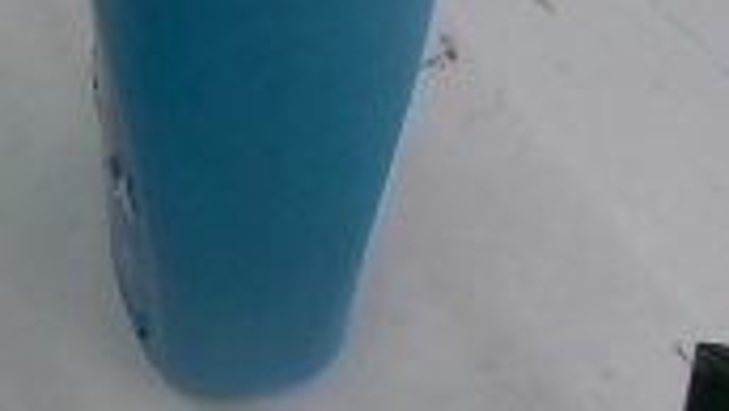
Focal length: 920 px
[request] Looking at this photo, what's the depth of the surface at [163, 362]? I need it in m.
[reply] 0.180 m
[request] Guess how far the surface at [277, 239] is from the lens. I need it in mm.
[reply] 147 mm
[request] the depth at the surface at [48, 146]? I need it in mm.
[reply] 219 mm
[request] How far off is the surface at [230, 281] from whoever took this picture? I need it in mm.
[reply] 152 mm
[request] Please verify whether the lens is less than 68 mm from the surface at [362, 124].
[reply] no
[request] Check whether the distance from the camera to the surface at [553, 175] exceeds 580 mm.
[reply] no
